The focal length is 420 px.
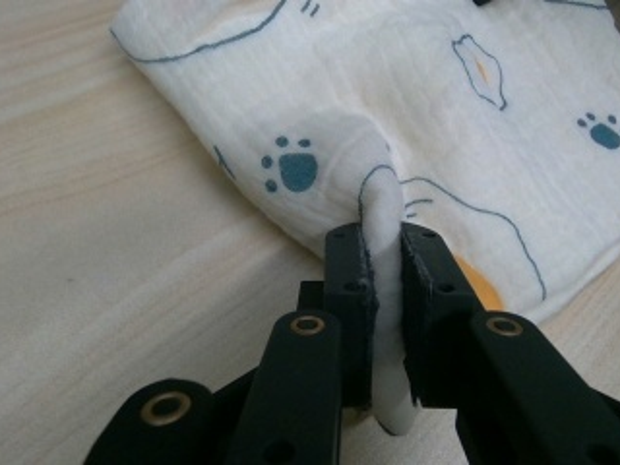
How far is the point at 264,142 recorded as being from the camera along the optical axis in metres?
0.094

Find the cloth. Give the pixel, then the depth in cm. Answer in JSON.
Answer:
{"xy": [473, 117], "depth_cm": 10.3}

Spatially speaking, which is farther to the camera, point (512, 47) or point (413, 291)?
point (512, 47)

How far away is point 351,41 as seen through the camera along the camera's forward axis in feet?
0.352

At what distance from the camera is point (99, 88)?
0.424 feet

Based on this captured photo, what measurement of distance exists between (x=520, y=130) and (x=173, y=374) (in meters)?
0.108

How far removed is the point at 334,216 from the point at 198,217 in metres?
0.043

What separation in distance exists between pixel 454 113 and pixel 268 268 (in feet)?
0.205

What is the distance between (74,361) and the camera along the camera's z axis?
0.099 m

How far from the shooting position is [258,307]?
0.359ft

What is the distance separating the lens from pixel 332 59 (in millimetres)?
105

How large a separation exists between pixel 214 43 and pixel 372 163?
47 mm

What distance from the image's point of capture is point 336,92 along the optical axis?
0.103 meters

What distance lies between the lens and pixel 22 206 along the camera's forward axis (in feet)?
0.368

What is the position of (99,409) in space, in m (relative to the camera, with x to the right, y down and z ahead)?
(-0.046, 0.039, 0.096)

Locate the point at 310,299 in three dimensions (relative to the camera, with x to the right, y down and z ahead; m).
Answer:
(0.000, 0.013, 0.083)

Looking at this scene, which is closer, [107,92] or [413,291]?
[413,291]

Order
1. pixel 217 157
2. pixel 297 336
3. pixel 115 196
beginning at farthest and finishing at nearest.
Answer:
pixel 115 196 → pixel 217 157 → pixel 297 336
